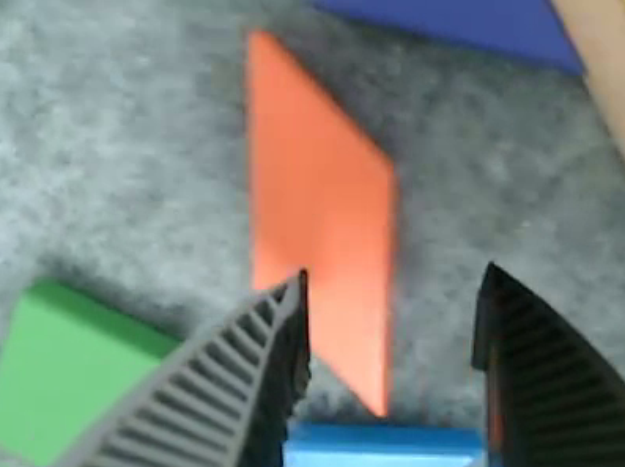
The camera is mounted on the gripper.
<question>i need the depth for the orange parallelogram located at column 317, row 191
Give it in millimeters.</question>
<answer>117 millimeters.</answer>
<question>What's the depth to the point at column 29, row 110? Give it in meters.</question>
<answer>0.135 meters.</answer>
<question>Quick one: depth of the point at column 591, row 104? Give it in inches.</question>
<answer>4.7 inches.</answer>
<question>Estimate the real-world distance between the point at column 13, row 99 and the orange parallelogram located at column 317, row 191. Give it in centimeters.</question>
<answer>6.0 centimeters.</answer>
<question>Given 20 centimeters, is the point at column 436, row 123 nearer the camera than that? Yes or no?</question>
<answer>Yes.</answer>
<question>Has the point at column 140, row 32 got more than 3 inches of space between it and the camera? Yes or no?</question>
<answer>Yes.</answer>
